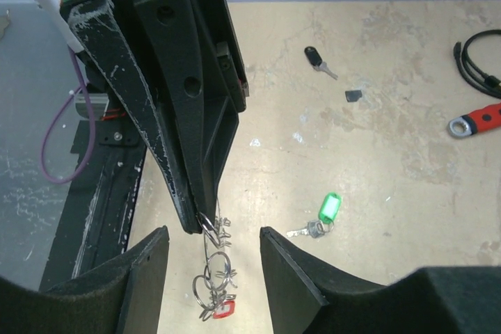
How far is the green-tagged key at pixel (332, 201) from the end effector fingertips? Reply in plain English.
Answer:
Something like 33.9 cm.
